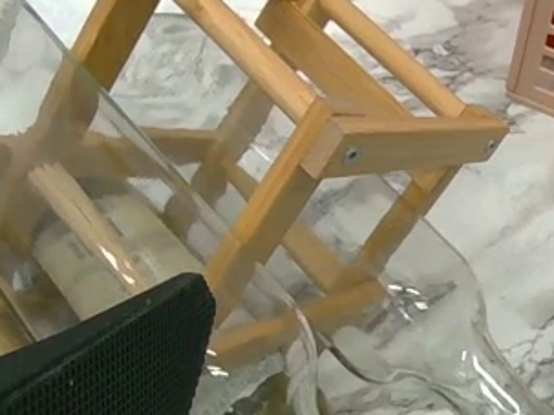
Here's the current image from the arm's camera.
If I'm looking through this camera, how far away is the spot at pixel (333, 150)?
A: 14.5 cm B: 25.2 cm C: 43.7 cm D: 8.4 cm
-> B: 25.2 cm
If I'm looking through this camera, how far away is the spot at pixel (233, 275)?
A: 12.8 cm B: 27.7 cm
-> B: 27.7 cm
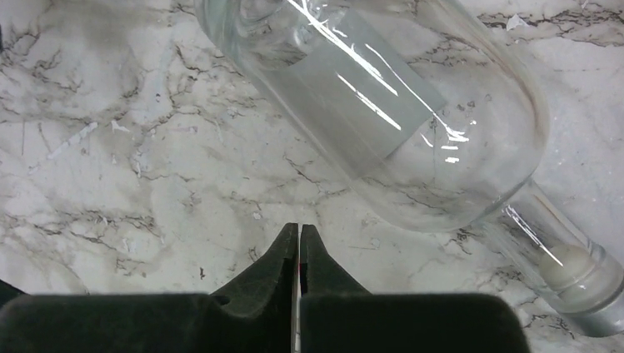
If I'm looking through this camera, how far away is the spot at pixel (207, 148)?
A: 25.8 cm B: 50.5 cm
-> A: 25.8 cm
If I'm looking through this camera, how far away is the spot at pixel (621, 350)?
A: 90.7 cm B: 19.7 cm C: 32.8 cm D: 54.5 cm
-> B: 19.7 cm
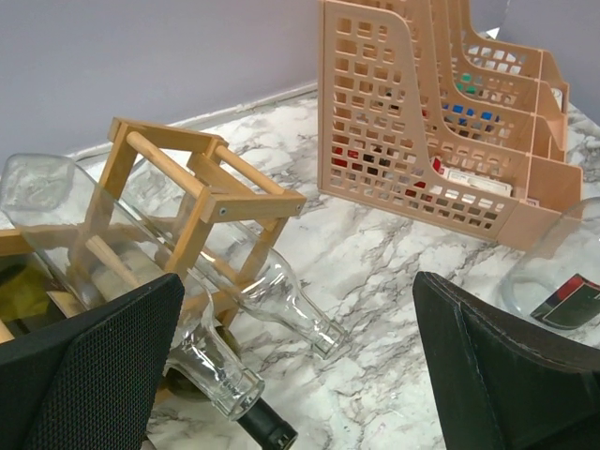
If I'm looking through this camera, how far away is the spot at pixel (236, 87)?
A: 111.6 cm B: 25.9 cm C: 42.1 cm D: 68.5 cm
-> D: 68.5 cm
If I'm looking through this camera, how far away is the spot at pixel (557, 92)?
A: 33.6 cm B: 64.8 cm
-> B: 64.8 cm
